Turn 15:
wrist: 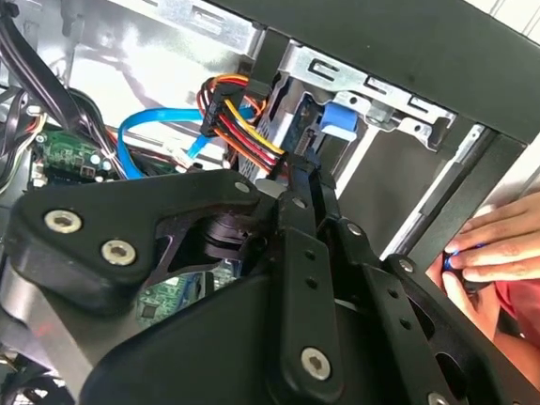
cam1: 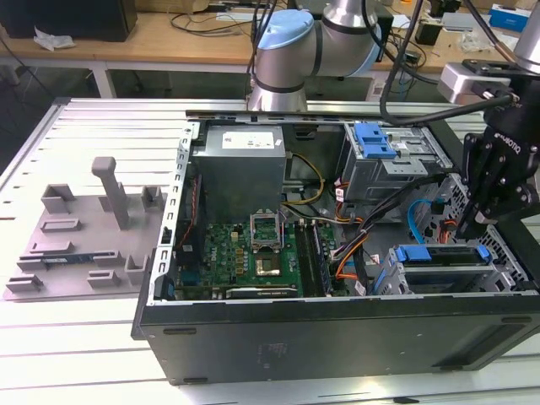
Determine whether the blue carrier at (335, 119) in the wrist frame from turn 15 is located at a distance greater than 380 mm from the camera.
Nope.
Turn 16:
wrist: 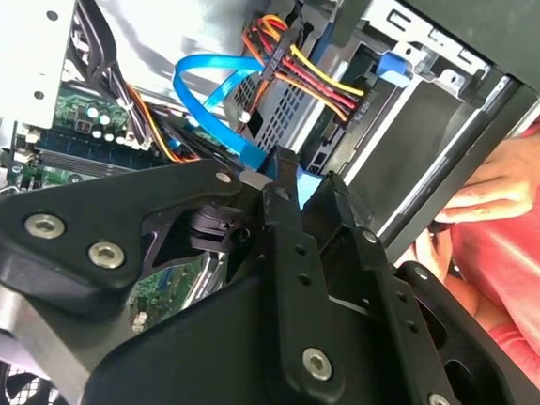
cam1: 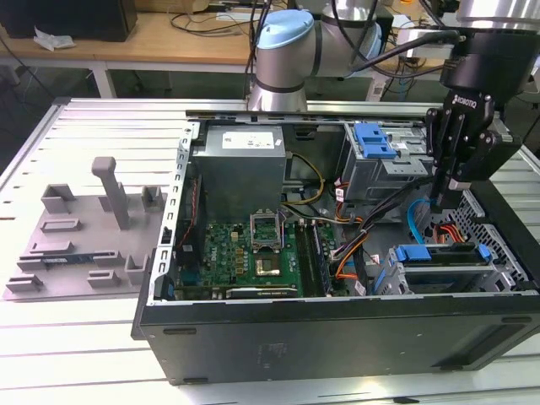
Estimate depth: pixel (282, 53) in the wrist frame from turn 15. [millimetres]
139 mm.
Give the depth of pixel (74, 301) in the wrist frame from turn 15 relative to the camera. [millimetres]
67 mm.
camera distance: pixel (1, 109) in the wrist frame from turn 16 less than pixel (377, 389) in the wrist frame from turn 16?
Nope.
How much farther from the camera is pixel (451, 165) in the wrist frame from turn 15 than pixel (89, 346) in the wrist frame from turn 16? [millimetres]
114 mm.
